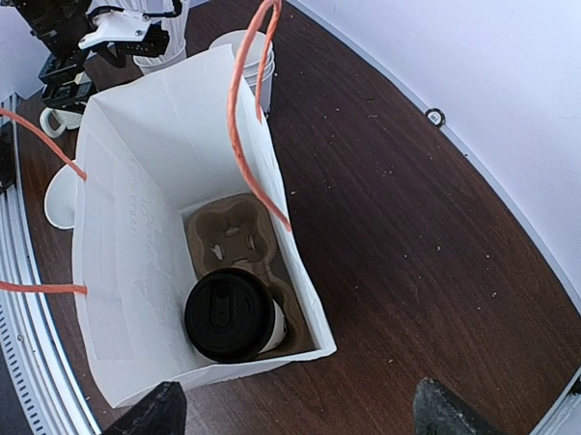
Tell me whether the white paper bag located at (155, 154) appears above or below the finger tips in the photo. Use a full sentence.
The white paper bag located at (155, 154) appears above the finger tips in the photo.
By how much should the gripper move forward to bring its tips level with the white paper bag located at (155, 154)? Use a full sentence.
The remaining forward travel before the fingers are even with the white paper bag is 8.8 in.
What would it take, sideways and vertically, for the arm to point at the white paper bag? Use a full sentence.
To center the white paper bag on the tool axis, the gripper moves 5.2 in left and 1.5 in up.
